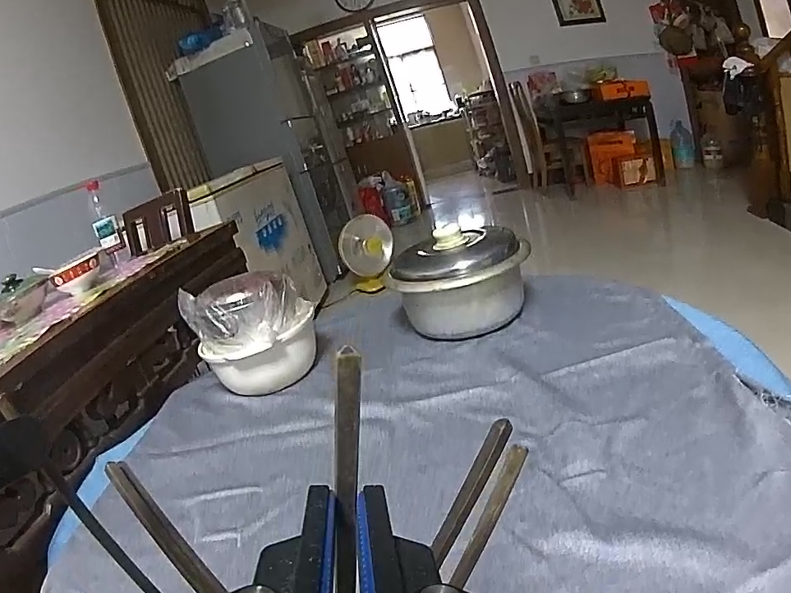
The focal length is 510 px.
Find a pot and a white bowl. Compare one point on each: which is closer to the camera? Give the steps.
Pot: at (460, 282), depth ~ 62.5 cm
White bowl: at (273, 368), depth ~ 70.1 cm
Depths: 62.5 < 70.1
Answer: pot
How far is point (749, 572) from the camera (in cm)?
24.2
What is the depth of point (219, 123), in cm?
291.0
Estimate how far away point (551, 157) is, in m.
3.99
